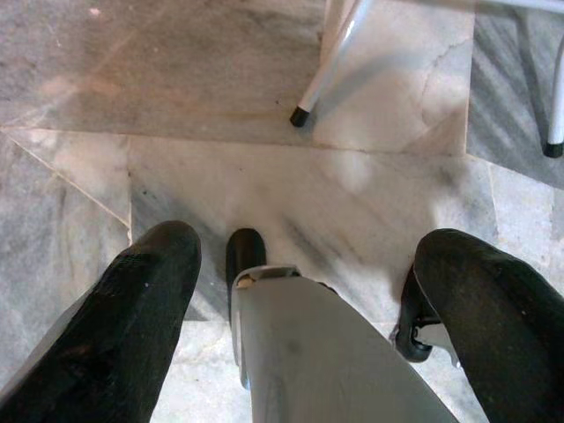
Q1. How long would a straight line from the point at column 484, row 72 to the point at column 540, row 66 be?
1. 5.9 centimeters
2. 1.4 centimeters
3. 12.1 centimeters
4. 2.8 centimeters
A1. 3. 12.1 centimeters

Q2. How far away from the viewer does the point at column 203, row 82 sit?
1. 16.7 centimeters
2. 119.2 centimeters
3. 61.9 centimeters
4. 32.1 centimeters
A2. 3. 61.9 centimeters

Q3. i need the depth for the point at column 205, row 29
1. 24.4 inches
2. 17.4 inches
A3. 1. 24.4 inches

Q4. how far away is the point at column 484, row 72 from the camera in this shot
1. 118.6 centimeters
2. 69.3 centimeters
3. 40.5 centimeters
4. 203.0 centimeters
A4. 2. 69.3 centimeters

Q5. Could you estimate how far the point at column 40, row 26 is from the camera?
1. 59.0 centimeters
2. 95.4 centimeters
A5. 1. 59.0 centimeters

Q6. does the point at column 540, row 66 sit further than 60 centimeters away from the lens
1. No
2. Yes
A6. 2. Yes

